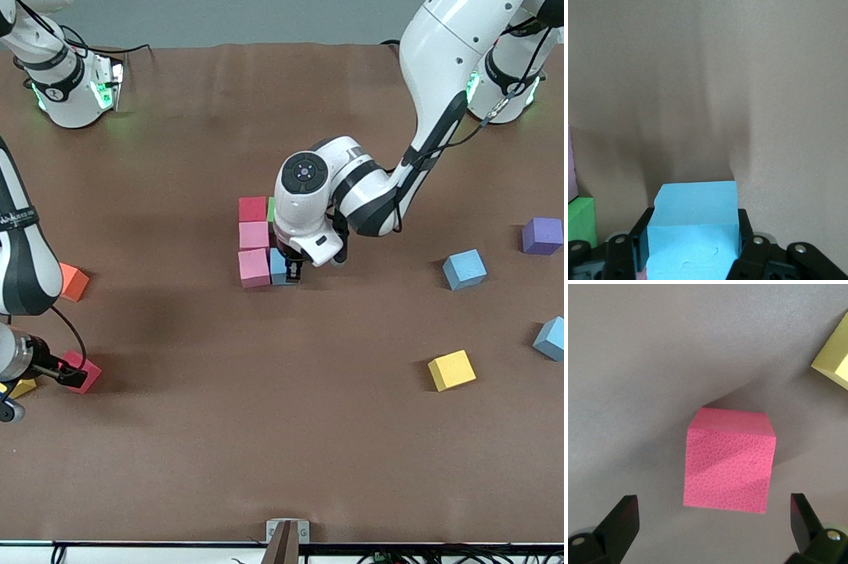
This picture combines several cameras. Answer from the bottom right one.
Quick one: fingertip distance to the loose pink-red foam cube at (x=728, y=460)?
2.6 centimetres
